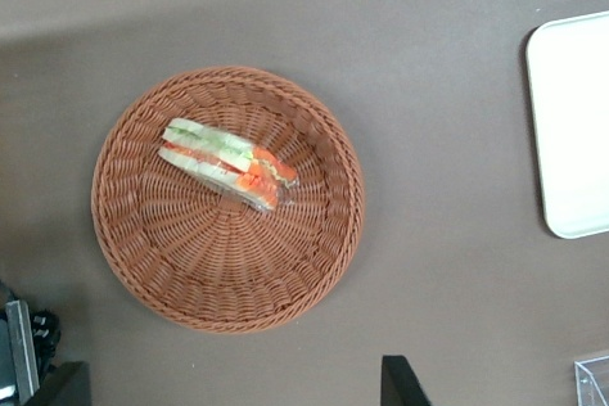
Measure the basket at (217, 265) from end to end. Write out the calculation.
Real size ≈ 29.3 cm
Edges: (91, 199), (364, 199)
Size in pixels = 364 - 91 = 273 px
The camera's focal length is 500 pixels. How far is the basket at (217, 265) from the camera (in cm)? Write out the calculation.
Distance from the camera = focal length * real size / size in pixels = 500 * 29.3 / 273 = 53.7 cm
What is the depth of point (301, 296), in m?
0.569
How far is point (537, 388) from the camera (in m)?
0.659
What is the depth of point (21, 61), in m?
0.550
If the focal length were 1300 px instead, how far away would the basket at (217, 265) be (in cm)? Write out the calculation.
Distance from the camera = focal length * real size / size in pixels = 1300 * 29.3 / 273 = 139.5 cm
